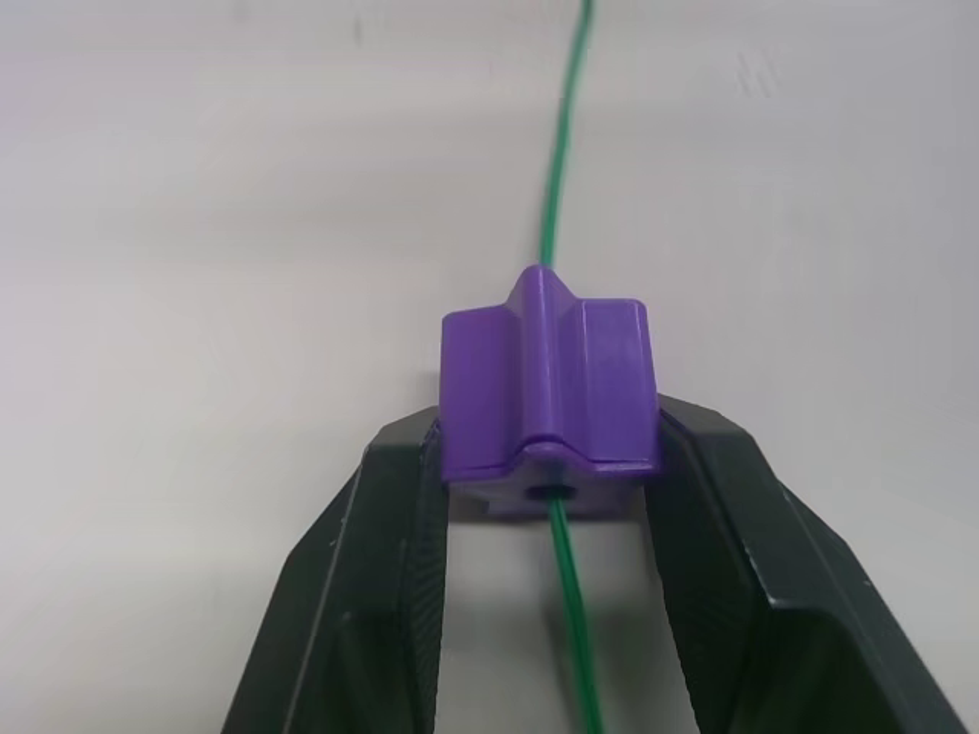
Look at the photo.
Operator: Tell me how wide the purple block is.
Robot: approx. 0.031 metres
